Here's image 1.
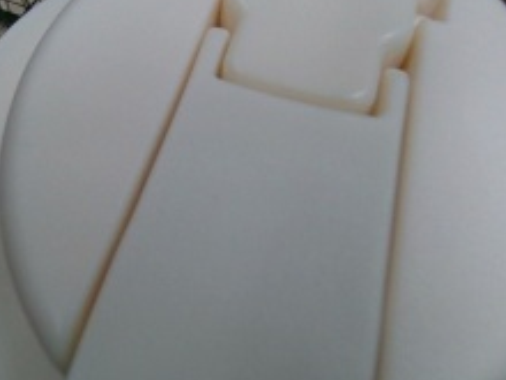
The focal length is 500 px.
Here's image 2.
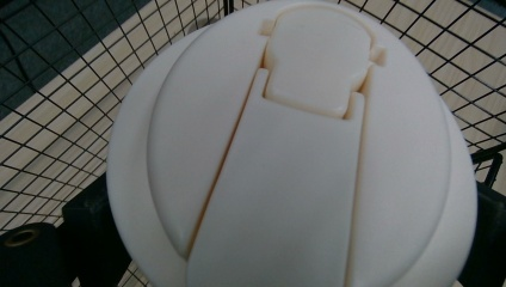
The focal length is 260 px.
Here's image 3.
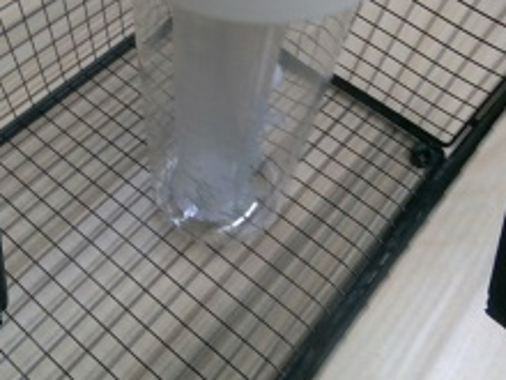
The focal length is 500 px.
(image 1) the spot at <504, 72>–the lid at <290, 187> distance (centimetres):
3
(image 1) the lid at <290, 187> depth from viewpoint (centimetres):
6
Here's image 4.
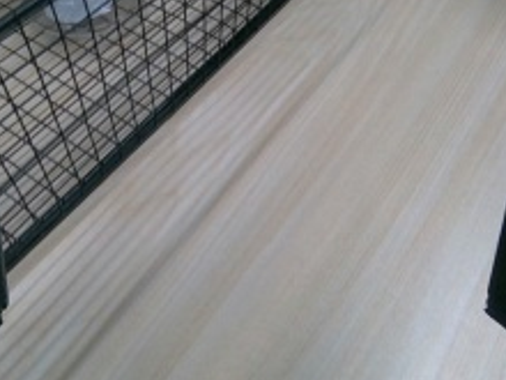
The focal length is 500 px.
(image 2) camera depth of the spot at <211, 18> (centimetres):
30
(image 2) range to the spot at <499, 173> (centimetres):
25
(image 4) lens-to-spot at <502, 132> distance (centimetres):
27
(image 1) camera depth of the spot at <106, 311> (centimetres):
5
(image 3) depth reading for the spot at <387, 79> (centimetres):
35
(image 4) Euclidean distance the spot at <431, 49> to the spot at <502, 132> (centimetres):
7
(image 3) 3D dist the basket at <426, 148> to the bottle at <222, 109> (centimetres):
18
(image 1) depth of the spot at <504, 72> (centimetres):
7
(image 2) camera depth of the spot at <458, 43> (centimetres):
31
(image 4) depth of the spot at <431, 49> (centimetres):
30
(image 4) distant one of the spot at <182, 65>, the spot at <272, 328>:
spot at <182, 65>
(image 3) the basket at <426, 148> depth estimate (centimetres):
31
